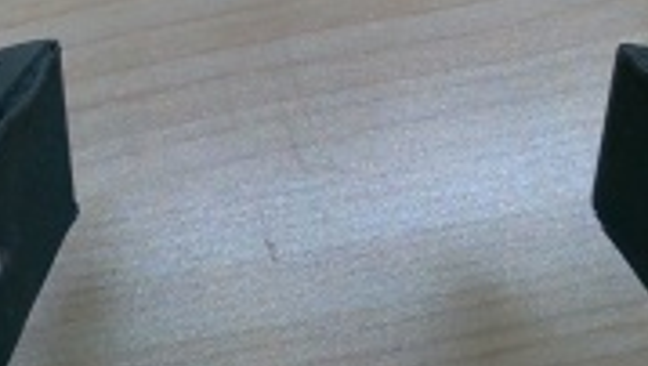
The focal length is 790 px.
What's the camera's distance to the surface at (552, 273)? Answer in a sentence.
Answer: The camera's distance to the surface at (552, 273) comes out to 0.127 m.
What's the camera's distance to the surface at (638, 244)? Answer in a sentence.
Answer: In camera coordinates, the surface at (638, 244) has a depth of 0.098 m.
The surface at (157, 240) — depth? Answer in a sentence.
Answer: The surface at (157, 240) is at a depth of 0.121 m.
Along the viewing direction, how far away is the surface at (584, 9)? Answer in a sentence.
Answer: The depth of the surface at (584, 9) is 0.147 m.
